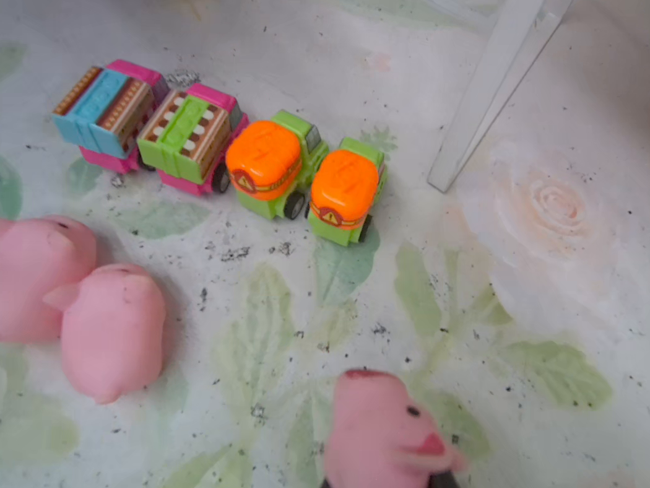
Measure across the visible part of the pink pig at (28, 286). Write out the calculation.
True size: about 4.0 cm
Edges: (26, 219), (31, 342)
Apparent size = sqrt((31 - 26)^2 + (342 - 219)^2) = 123 px
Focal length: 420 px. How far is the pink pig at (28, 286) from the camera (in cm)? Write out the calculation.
Depth = focal length * true size / apparent size = 420 * 4.0 / 123 = 13.7 cm
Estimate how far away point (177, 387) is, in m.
0.157
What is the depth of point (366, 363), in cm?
17.7
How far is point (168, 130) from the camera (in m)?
0.165
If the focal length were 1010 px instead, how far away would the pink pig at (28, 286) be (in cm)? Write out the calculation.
Depth = focal length * true size / apparent size = 1010 * 4.0 / 123 = 32.8 cm
